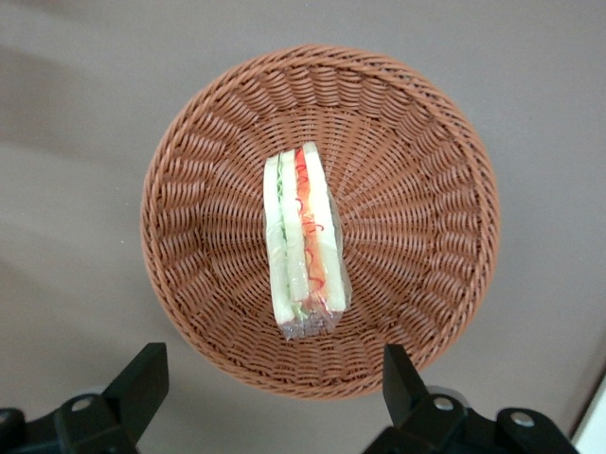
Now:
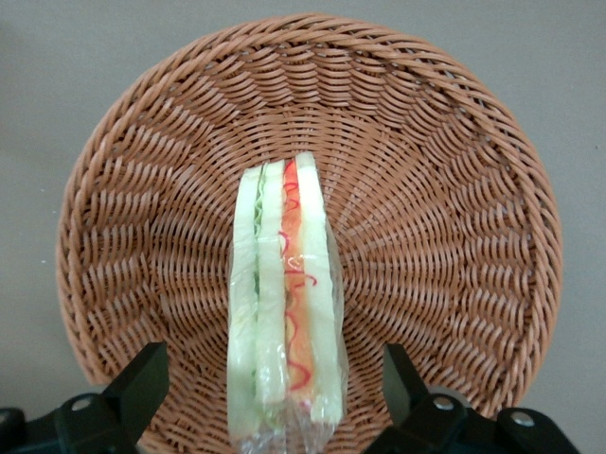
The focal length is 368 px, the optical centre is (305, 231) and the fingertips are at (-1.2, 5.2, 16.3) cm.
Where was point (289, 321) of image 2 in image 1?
[307, 253]
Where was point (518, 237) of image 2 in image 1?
[468, 191]
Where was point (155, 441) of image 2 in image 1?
[221, 358]
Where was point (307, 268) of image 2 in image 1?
[316, 219]
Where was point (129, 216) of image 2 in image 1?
[185, 200]
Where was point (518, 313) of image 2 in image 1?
[472, 245]
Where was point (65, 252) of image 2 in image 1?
[146, 227]
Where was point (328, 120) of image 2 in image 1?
[324, 117]
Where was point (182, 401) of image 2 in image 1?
[235, 333]
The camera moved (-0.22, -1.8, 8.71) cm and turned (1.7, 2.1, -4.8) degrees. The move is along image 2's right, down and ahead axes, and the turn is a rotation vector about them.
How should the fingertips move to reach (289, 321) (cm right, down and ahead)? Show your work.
Match in image 1: (307, 253)
Lens distortion: small
Corrected for the turn = (307, 253) rotated by (-1.7, -2.1, 4.8) degrees = (291, 264)
Disparity in y = 264 - 321 = -57 px
Pixels from centre = 264 - 231 = 33 px
Depth = (focal length * move down - pixels from centre * move ahead) / disparity = (368 * (-1.8) - 33 * 8.71) / (-57) = (-662.4 - 287.43) / (-57) = -949.83 / (-57) = 16.7 cm
Right of the camera = (x - centre x) * depth / focal length = (289 - 305) * 16.7 / 368 = -0.7 cm
Down from the camera = (y - centre y) * depth / focal length = (321 - 231) * 16.7 / 368 = 4.1 cm
From the fingertips = (right, down, depth) - fingertips = (-0.7, 4.1, 16.7) - (-1.2, 5.2, 16.3) = (0.5, -1.1, 0.4) cm
Between the fingers? maybe
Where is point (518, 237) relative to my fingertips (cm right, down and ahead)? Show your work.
Match in image 1: (468, 191)
Lens distortion: small
Corrected for the turn = (468, 191) rotated by (-1.7, -2.1, 4.8) degrees = (454, 215)
Disparity in x = 454 - 518 = -64 px
Pixels from centre = 454 - 305 = 149 px
Depth = (focal length * move right - pixels from centre * move ahead) / disparity = (368 * (-0.22) - 149 * 8.71) / (-64) = (-80.96 - 1297.79) / (-64) = -1378.75 / (-64) = 21.5 cm
Right of the camera = (x - centre x) * depth / focal length = (518 - 305) * 21.5 / 368 = 12.4 cm
Down from the camera = (y - centre y) * depth / focal length = (237 - 231) * 21.5 / 368 = 0.4 cm
From the fingertips = (right, down, depth) - fingertips = (12.4, 0.4, 21.5) - (-1.2, 5.2, 16.3) = (13.6, -4.8, 5.2) cm
Between the fingers? no
